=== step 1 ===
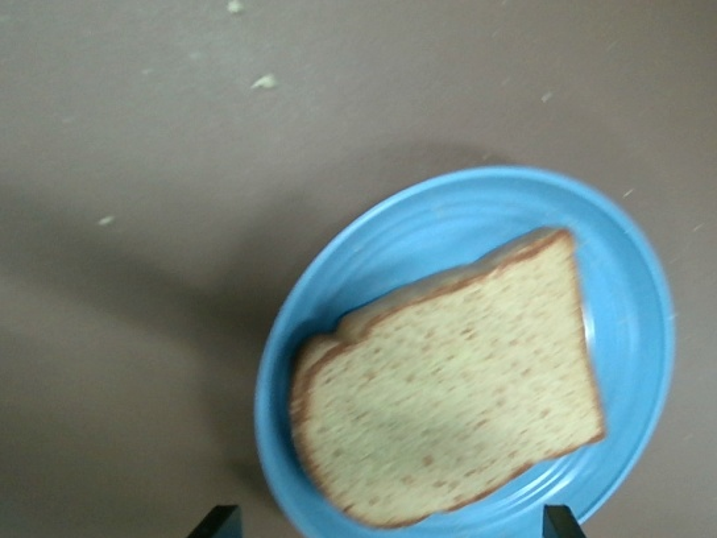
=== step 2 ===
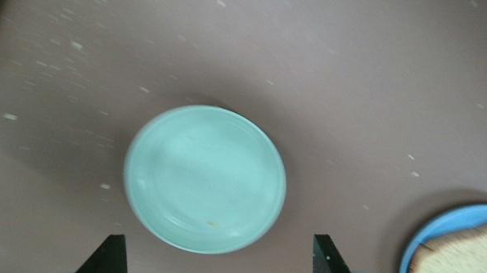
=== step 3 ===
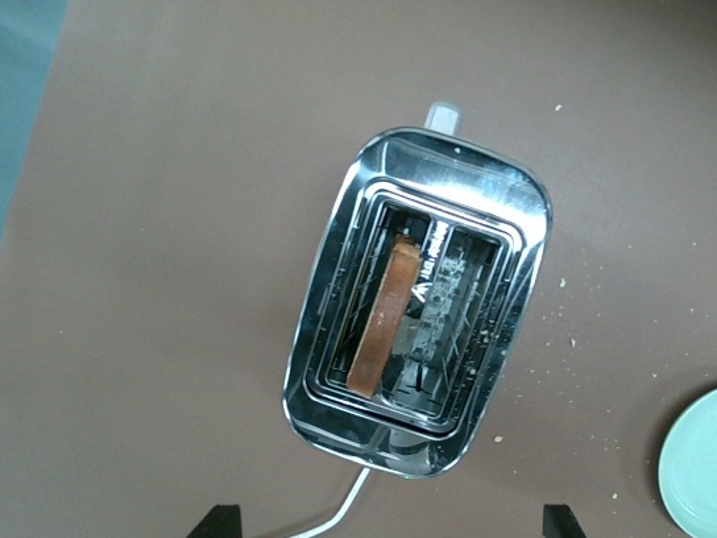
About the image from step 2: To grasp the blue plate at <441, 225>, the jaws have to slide right.
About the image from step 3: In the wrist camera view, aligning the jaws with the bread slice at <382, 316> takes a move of 17 mm left and 52 mm up.
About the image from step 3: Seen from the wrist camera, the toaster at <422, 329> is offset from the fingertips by 7 mm right.
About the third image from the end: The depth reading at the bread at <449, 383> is 222 mm.
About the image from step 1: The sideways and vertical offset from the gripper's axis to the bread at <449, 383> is 20 mm right and 31 mm up.
